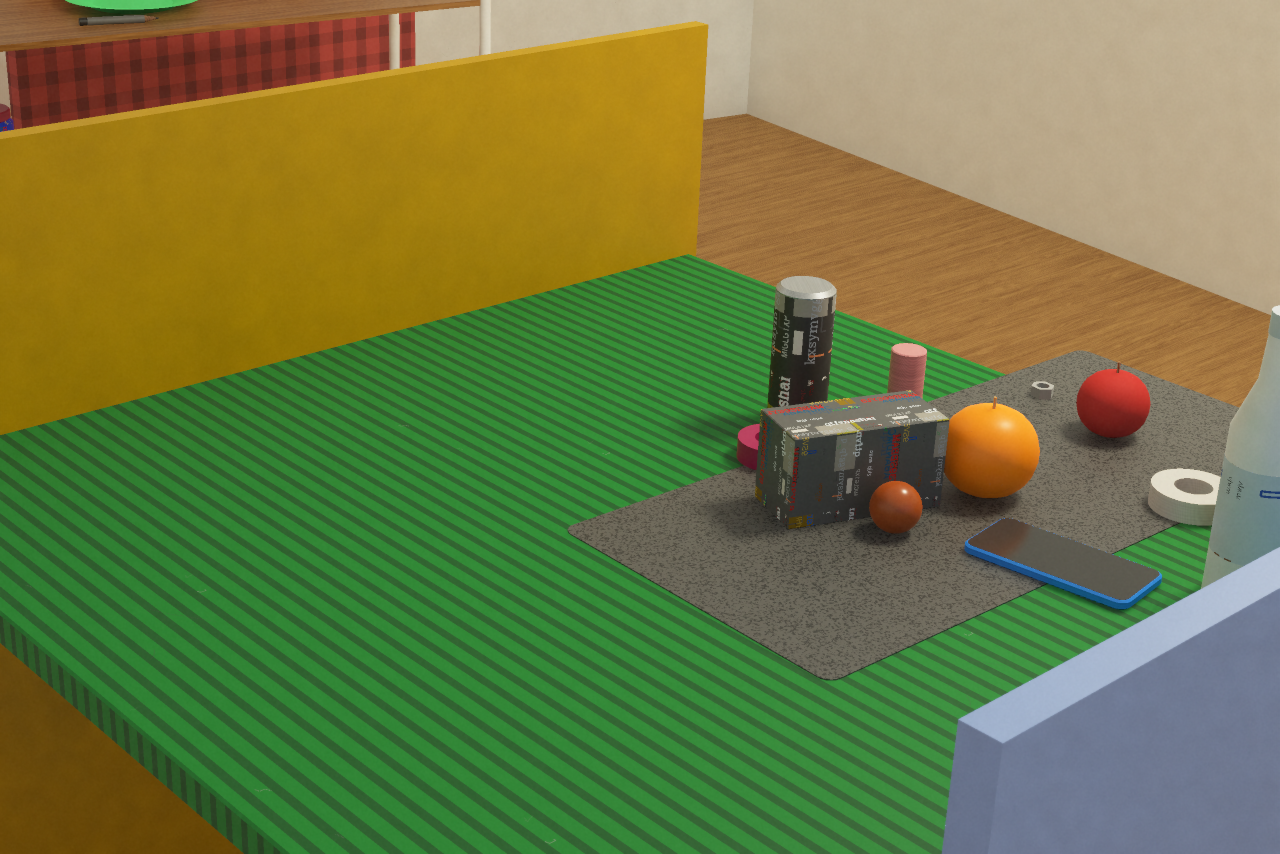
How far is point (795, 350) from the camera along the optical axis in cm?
170.0

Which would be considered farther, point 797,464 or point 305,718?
point 797,464

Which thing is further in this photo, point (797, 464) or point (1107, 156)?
point (1107, 156)

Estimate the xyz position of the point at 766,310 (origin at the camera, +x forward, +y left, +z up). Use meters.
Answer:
(2.026, -0.131, 0.121)

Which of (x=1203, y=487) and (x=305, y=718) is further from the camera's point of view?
(x=1203, y=487)

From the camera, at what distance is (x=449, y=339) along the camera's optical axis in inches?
75.40

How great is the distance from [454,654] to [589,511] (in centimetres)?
24.9

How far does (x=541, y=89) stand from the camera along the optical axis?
1.957m

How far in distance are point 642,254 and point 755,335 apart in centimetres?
23.0

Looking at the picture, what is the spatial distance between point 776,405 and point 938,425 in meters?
0.195

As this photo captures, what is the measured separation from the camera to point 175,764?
1.233 metres

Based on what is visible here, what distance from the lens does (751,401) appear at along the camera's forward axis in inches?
70.94

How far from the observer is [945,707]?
1326 mm

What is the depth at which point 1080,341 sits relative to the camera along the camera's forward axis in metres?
4.037

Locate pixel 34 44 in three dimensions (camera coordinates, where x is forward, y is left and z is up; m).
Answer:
(2.620, 0.813, 0.513)

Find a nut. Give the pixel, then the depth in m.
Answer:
(1042, 390), 1.827 m

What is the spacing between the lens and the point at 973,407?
63.60 inches

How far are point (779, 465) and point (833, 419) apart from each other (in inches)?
2.26
